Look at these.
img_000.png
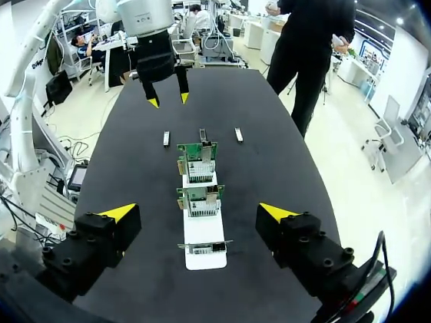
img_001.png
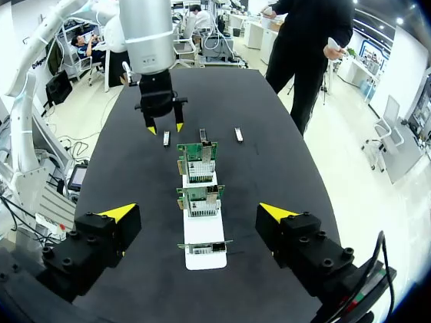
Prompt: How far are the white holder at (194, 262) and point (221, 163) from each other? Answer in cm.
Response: 24.3

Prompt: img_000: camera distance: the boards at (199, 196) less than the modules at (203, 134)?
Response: Yes

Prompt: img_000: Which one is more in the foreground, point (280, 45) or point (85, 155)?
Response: point (280, 45)

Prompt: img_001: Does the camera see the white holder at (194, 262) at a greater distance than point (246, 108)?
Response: No

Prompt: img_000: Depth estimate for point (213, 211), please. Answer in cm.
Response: 30.0

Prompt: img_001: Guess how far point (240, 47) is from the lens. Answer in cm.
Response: 316.5

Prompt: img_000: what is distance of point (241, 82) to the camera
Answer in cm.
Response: 64.4

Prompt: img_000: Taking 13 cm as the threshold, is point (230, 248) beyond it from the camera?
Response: Yes

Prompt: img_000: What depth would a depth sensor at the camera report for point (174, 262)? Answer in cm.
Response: 27.4

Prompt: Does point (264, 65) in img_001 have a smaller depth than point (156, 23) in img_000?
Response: No

